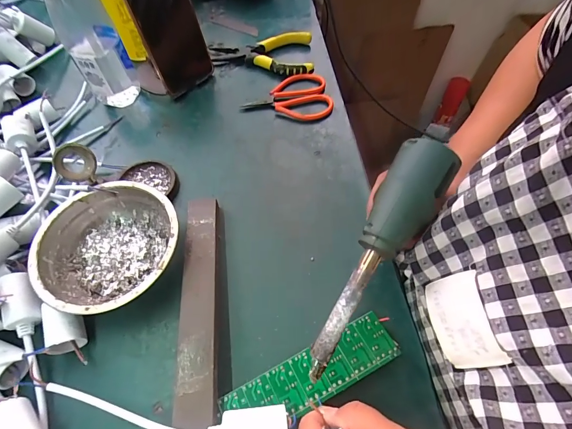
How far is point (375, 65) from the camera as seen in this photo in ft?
2.661

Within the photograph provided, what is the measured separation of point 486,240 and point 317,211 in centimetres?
15.9

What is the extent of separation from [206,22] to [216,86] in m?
0.130

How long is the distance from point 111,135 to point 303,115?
0.242 metres

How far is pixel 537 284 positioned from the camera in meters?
0.186

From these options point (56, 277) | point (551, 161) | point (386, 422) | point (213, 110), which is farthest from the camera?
point (213, 110)

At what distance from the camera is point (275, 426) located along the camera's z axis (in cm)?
21.4

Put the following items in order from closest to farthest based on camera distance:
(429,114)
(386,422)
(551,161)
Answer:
(551,161) → (386,422) → (429,114)

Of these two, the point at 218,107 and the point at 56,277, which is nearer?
the point at 56,277

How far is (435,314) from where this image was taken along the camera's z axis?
0.737 feet

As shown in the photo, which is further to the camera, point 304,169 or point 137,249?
point 304,169

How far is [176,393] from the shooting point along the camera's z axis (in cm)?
23.0

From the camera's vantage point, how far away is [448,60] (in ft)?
2.955

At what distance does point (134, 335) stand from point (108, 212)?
129mm

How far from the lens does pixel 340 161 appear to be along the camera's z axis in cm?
37.4

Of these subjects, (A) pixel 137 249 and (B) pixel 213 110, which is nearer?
(A) pixel 137 249

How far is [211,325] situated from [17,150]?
29.2 cm

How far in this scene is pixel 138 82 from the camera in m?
0.446

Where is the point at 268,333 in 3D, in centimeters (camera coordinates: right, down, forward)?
(-1.6, 10.5, 28.0)

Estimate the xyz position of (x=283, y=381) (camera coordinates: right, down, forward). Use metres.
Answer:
(-0.002, 0.131, 0.246)

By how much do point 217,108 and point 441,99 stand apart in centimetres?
82.9

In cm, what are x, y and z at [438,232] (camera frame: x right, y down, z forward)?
(10.4, 1.2, 22.4)

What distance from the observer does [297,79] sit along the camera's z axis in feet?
1.423
